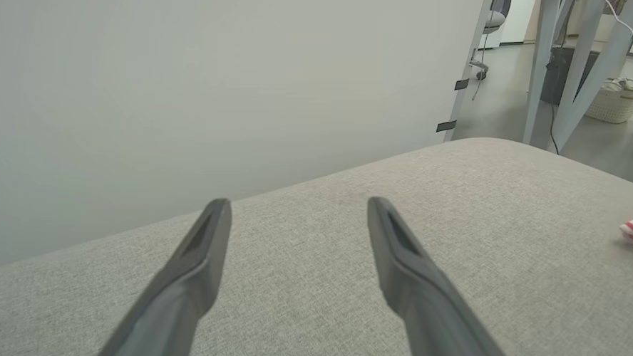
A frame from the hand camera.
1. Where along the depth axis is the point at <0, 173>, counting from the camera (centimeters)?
37.0 cm.
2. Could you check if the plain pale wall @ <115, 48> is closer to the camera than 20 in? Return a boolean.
True
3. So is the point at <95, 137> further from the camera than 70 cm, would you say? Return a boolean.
False
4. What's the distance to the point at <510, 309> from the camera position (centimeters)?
23.3 cm.
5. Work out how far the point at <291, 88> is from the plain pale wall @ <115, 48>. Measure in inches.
9.8 in.
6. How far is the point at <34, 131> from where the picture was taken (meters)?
0.373 m.
